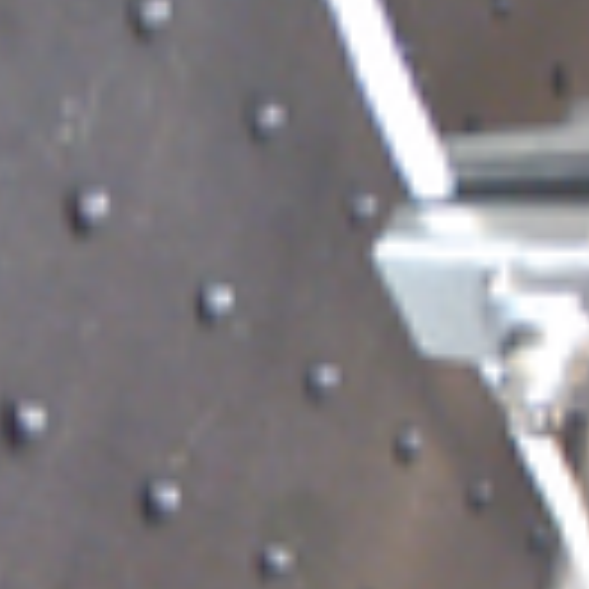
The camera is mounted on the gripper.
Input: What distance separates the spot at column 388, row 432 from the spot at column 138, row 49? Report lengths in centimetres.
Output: They're about 7.1 centimetres apart.
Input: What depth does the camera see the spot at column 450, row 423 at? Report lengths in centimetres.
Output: Around 18.3 centimetres.
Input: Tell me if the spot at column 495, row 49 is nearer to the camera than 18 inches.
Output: yes
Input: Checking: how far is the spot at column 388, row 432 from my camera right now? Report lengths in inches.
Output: It's roughly 6.7 inches from the lens.
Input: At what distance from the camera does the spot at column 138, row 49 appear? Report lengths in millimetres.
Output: Its depth is about 135 millimetres.
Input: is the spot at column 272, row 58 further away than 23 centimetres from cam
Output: no
